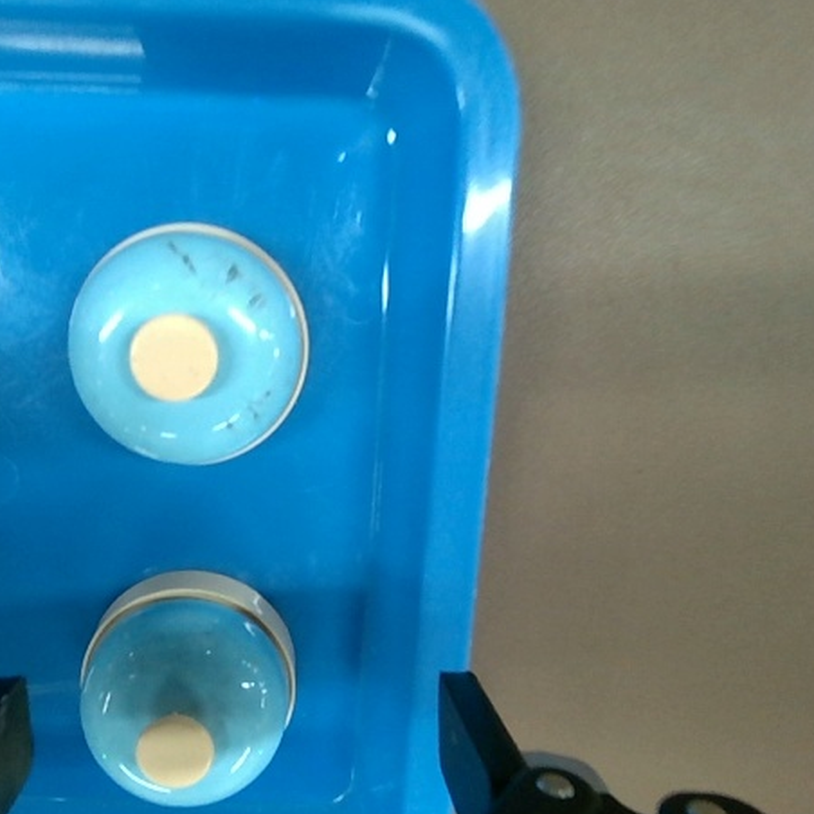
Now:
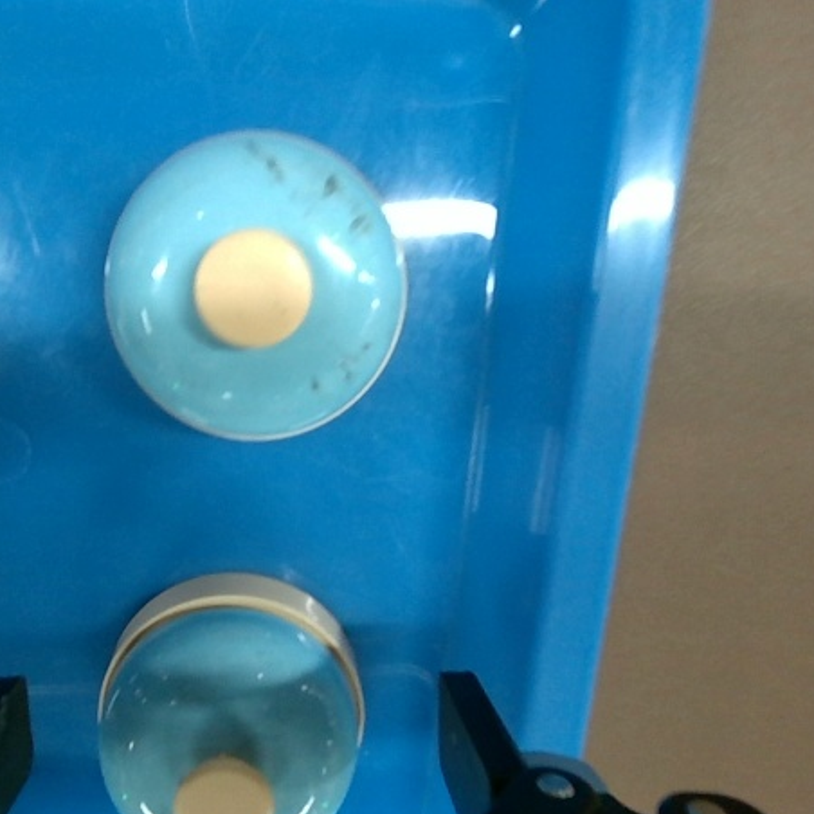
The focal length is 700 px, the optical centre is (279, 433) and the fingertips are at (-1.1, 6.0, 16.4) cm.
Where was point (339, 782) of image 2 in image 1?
[272, 734]
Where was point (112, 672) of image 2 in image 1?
[91, 652]
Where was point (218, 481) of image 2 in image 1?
[173, 493]
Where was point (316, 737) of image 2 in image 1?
[250, 698]
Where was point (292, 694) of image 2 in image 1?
[230, 665]
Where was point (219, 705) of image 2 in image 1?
[171, 675]
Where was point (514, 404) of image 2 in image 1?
[401, 414]
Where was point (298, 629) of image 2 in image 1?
[235, 613]
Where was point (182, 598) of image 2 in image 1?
[144, 592]
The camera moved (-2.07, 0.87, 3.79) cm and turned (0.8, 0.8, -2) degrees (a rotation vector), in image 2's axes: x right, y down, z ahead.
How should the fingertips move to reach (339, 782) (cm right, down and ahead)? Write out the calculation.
In image 1: (272, 734)
Lens distortion: small
Without the rotation = (272, 734) rotated by (-0.8, -0.8, 2) degrees = (251, 745)
Parallax in x = 251 − 339 = -88 px
Pixels from centre = 251 − 279 = -28 px
Depth = (focal length × move right − pixels from centre × move ahead) / parallax = (700 × (-2.07) − (-28) × 3.79) / (-88) = (-1449 − (-106.12)) / (-88) = -1342.88 / (-88) = 15.3 cm
Right of the camera = (x − centre x) × depth / focal length = (339 − 279) × 15.3 / 700 = 1.3 cm
Down from the camera = (y − centre y) × depth / focal length = (782 − 433) × 15.3 / 700 = 7.6 cm
Offset = (right, down, depth) − fingertips = (1.3, 7.6, 15.3) − (-1.1, 6.0, 16.4) = (2.4, 1.6, -1.1) cm
If I closed now, would that point be between the fingertips? maybe
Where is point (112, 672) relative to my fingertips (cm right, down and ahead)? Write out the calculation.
In image 1: (91, 652)
Lens distortion: small
Without the rotation = (91, 652) rotated by (-0.8, -0.8, 2) degrees = (72, 657)
Parallax in x = 72 − 112 = -40 px
Pixels from centre = 72 − 279 = -207 px
Depth = (focal length × move right − pixels from centre × move ahead) / parallax = (700 × (-2.07) − (-207) × 3.79) / (-40) = (-1449 − (-784.53)) / (-40) = -664.47 / (-40) = 16.6 cm
Right of the camera = (x − centre x) × depth / focal length = (112 − 279) × 16.6 / 700 = -4.0 cm
Down from the camera = (y − centre y) × depth / focal length = (672 − 433) × 16.6 / 700 = 5.7 cm
Offset = (right, down, depth) − fingertips = (-4.0, 5.7, 16.6) − (-1.1, 6.0, 16.4) = (-2.9, -0.3, 0.2) cm
If I closed now, would that point be between the fingertips? maybe
